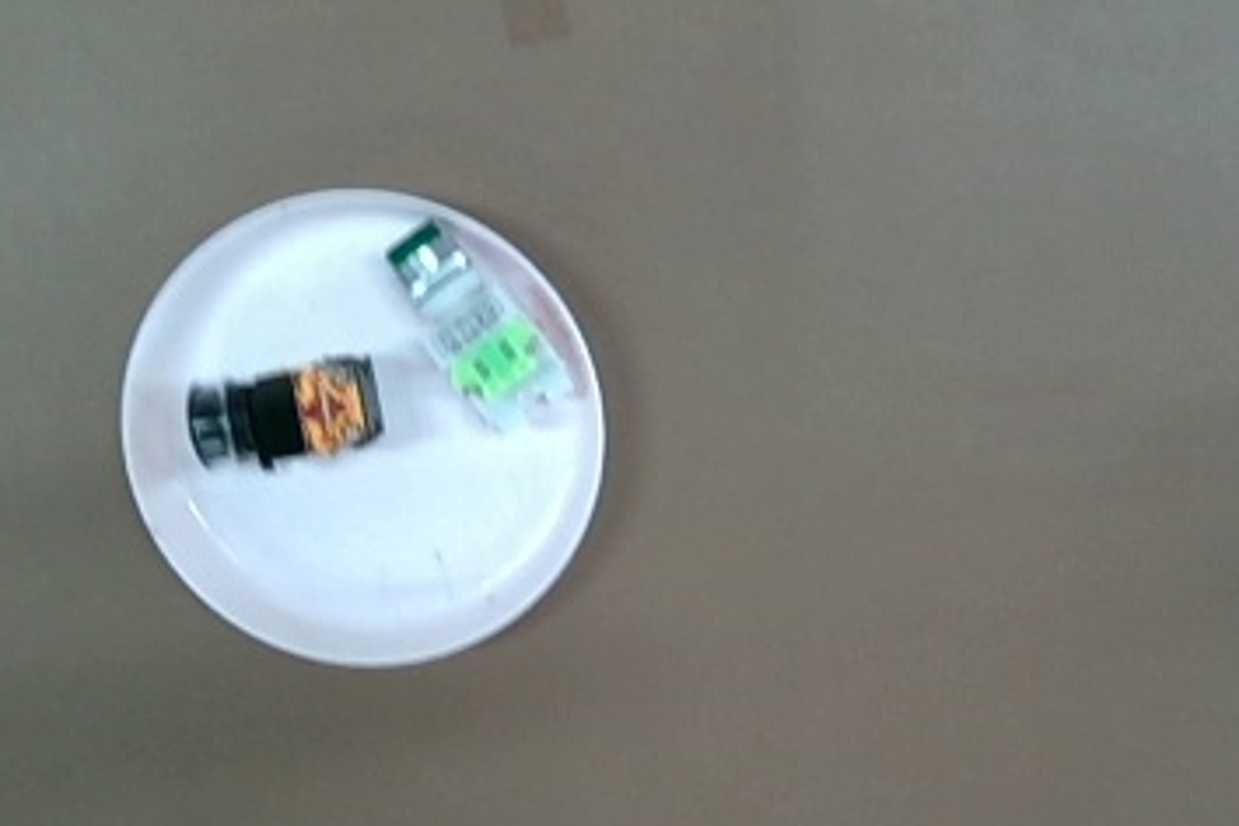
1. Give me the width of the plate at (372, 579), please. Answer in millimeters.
Probably around 188mm.
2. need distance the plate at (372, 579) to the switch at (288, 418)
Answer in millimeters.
Around 79mm, point to point.
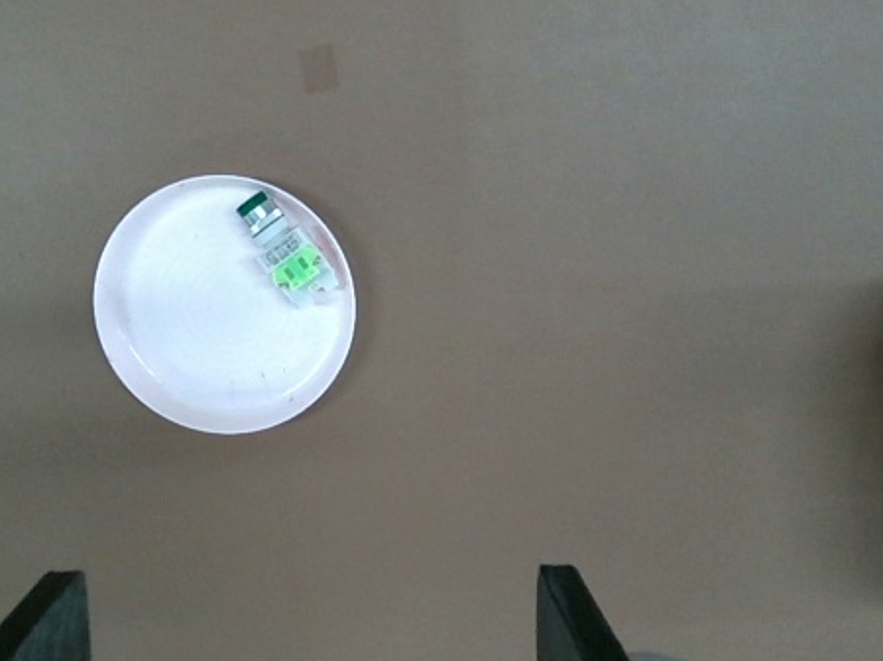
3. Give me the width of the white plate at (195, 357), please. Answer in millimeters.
Probably around 188mm.
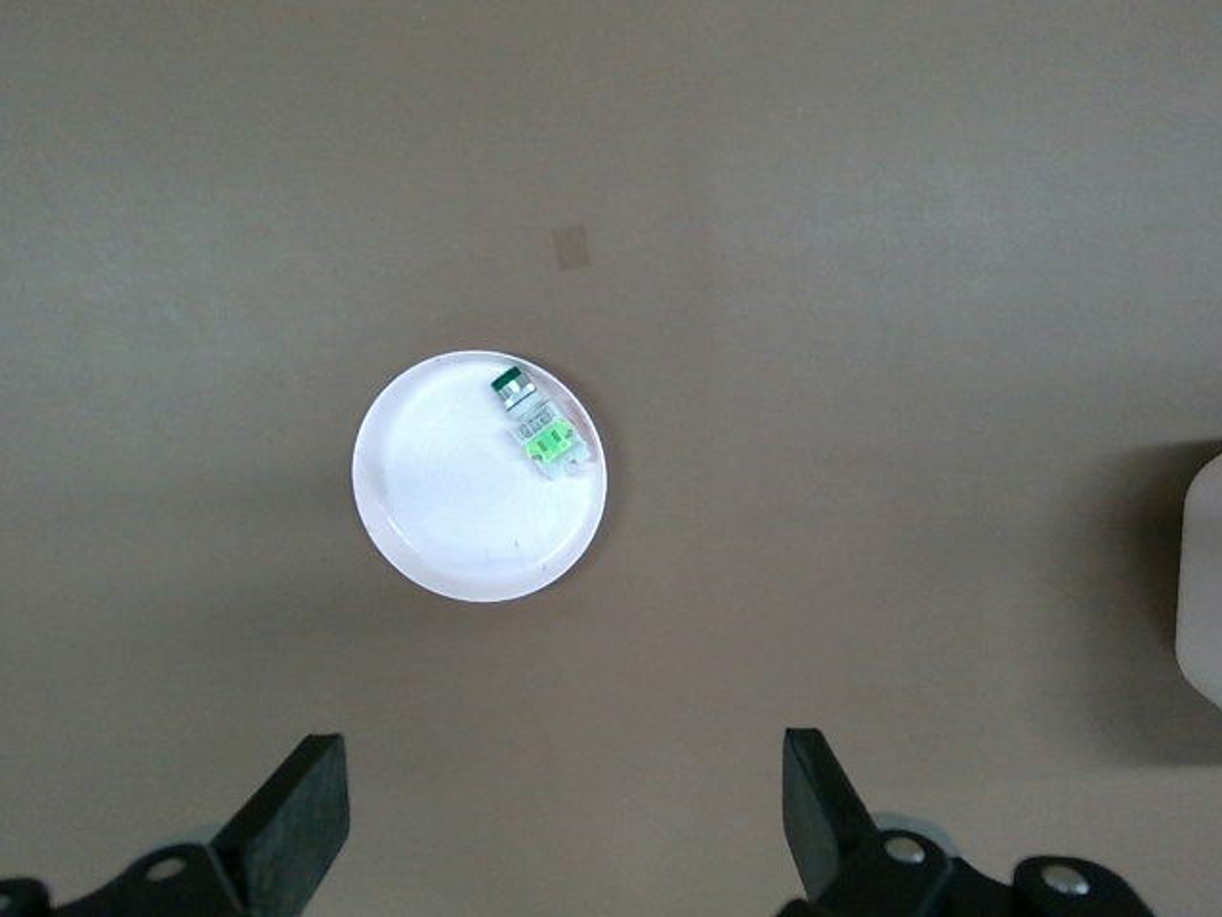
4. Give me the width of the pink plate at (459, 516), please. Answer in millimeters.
Probably around 187mm.
